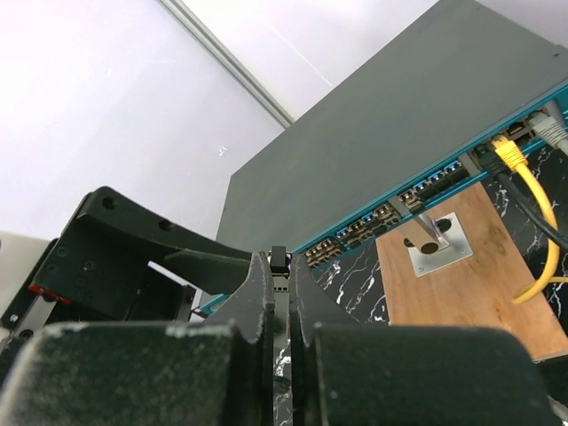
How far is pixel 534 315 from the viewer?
448 mm

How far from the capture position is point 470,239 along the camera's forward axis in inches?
22.60

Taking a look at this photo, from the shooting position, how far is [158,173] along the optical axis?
0.823 metres

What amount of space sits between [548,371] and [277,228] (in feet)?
1.266

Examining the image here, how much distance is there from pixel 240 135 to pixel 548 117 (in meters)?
0.762

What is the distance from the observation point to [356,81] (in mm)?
496

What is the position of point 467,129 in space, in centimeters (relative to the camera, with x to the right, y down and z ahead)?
(14.7, -7.2, 28.3)

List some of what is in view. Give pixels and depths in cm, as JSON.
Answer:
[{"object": "plug", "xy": [280, 260], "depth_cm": 13.6}, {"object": "metal post", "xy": [428, 234], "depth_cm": 53.3}]

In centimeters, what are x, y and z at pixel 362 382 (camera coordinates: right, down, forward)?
(0.8, 1.9, 3.9)

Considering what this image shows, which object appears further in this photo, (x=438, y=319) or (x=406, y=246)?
(x=406, y=246)

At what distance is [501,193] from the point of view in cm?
59.7

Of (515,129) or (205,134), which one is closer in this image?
(515,129)

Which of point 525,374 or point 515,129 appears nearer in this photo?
point 525,374

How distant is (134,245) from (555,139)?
28.3 centimetres

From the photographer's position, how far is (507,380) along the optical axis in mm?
31

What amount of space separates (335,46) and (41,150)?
622 millimetres

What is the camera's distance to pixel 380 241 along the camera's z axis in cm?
71.1

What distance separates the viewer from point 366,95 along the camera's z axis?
447mm
